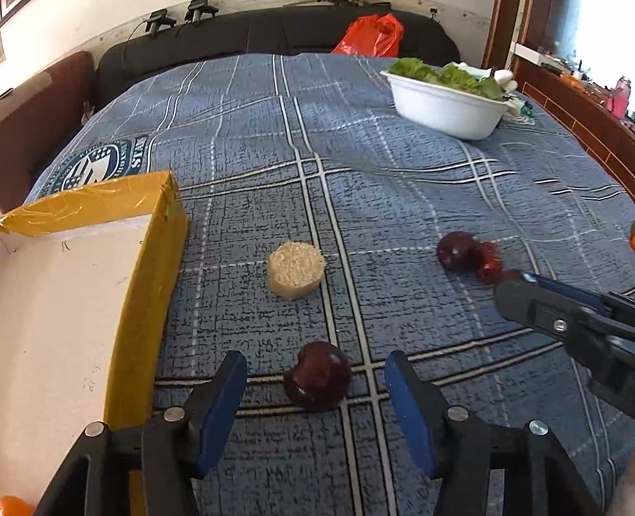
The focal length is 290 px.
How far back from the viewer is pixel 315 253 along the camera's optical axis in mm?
155

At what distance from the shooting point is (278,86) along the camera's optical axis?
0.37m

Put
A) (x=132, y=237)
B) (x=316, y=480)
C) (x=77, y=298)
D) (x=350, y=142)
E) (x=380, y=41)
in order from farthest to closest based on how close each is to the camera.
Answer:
1. (x=380, y=41)
2. (x=350, y=142)
3. (x=132, y=237)
4. (x=77, y=298)
5. (x=316, y=480)

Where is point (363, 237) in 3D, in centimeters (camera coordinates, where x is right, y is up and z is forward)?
(2.9, 1.3, 18.3)

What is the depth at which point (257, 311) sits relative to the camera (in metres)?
0.15

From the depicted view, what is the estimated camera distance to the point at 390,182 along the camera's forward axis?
20.5 centimetres

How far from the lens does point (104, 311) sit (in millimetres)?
141

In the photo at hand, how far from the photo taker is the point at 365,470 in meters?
0.10

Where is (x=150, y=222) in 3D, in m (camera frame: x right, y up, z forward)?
(-0.086, 0.020, 0.131)

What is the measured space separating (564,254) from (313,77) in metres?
0.41

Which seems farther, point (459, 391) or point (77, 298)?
point (77, 298)

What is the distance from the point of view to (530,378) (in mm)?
122

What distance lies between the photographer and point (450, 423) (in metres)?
0.07

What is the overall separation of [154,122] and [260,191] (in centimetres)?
23.6

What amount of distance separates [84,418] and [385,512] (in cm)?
15.8

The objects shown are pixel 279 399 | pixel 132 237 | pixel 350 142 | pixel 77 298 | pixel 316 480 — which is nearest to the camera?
pixel 316 480

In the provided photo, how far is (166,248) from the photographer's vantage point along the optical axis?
0.14m

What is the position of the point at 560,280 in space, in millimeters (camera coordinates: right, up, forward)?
(185, -13, 162)

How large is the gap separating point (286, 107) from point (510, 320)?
0.29 meters

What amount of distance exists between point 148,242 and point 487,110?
11.55 inches

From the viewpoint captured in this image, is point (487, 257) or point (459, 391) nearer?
point (459, 391)

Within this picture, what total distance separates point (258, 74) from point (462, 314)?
1.549 feet
